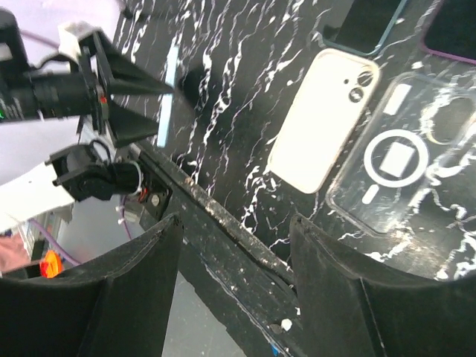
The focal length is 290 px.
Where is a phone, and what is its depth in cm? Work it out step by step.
Position in the image: (341, 79)
Endpoints: (288, 181), (354, 55)
Size in the image = √((354 − 288)² + (181 − 55)²) = 142 px
Physical size ≈ 15.5 cm
Depth = focal length × physical size ÷ size in the image = 290 × 15.5 ÷ 142 = 31.7 cm
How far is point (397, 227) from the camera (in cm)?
28.2
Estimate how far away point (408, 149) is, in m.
0.275
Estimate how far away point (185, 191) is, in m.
0.491
